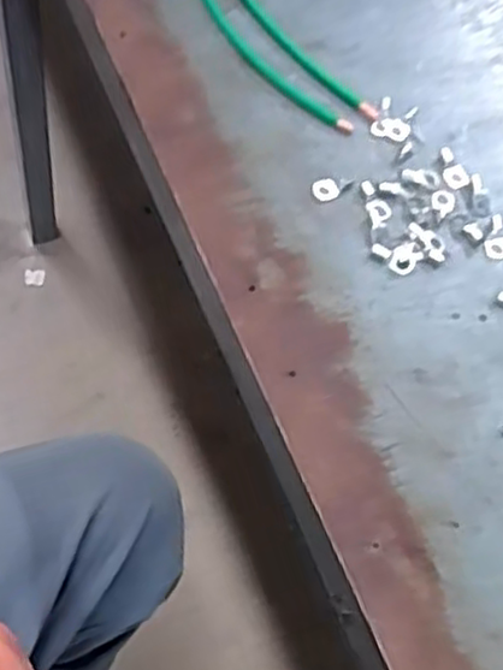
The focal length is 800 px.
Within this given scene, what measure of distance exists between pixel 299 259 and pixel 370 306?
5.0cm

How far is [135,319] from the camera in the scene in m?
1.173

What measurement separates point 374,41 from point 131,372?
25.12 inches

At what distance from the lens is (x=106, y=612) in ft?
1.861

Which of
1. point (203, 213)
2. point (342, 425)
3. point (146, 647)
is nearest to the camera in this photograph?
point (342, 425)

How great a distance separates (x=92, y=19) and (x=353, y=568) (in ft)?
1.273

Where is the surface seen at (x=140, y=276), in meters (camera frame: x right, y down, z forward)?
(-0.166, -0.084, 1.208)

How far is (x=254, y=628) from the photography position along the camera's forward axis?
980mm

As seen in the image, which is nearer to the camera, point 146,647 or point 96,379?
point 146,647

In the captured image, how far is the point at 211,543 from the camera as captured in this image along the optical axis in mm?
1030

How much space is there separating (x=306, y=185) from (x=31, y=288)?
75.8cm

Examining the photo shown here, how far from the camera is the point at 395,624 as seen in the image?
0.395 meters

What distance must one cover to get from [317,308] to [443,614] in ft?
0.598

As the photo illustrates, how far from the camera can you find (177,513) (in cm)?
60.2

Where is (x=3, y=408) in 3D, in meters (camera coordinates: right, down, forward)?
(-0.345, 0.100, 1.085)

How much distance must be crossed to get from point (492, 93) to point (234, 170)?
0.620ft

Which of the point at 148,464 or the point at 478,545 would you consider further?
the point at 148,464

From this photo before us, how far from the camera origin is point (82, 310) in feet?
3.869

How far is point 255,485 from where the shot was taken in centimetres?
107.9

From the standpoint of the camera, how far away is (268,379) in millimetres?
458

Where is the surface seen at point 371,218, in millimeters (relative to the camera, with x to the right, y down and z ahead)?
(68, -66, 519)

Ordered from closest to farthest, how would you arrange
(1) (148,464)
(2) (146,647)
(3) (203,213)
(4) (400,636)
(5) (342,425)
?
(4) (400,636) → (5) (342,425) → (3) (203,213) → (1) (148,464) → (2) (146,647)
